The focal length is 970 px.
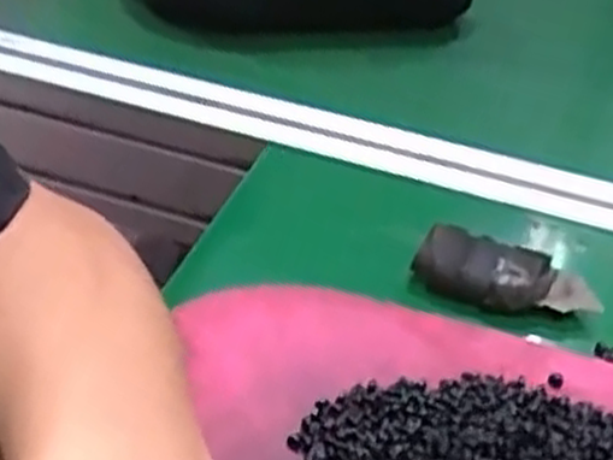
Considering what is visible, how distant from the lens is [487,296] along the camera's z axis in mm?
392

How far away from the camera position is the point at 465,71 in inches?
23.63

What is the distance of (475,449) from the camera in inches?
12.17

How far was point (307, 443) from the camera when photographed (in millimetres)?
316

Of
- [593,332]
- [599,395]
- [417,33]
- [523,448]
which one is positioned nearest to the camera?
[523,448]

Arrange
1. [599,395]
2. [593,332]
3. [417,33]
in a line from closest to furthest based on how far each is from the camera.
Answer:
[599,395]
[593,332]
[417,33]

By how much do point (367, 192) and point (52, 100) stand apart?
7.50 inches

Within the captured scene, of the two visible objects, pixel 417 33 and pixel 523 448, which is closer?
pixel 523 448

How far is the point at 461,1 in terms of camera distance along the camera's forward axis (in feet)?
1.993

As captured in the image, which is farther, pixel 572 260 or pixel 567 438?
pixel 572 260

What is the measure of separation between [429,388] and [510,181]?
0.169 metres

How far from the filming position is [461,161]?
496 mm

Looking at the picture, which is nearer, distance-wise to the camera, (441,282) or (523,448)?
(523,448)

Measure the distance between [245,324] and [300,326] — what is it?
0.021m

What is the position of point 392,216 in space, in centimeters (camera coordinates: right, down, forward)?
(3.9, -0.6, 44.9)

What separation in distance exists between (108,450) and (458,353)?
18.0 cm

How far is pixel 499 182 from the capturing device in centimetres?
47.3

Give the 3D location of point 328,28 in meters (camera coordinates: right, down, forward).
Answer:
(0.013, -0.122, 0.596)

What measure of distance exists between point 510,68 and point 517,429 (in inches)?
12.28

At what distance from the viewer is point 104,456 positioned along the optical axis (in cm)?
20.4

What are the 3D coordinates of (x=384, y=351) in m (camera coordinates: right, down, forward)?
(0.028, 0.044, 0.356)

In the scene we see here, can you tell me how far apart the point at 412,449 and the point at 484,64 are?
33.6 centimetres

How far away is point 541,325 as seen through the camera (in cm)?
39.1
